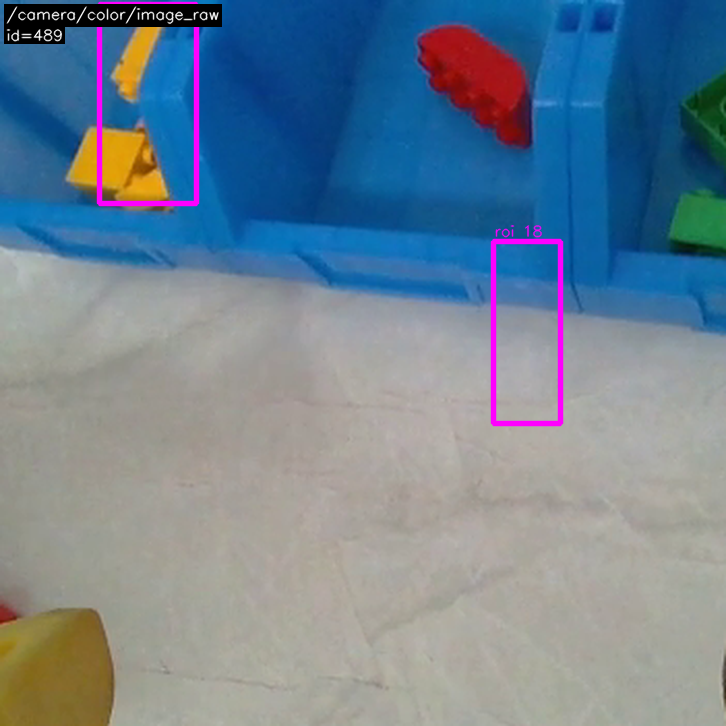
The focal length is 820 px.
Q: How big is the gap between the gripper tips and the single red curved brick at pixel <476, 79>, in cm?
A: 29.7 centimetres
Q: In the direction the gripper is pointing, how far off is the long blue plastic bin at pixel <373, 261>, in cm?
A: 23.3 centimetres
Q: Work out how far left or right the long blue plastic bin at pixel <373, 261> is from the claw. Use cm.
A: left 1.5 centimetres
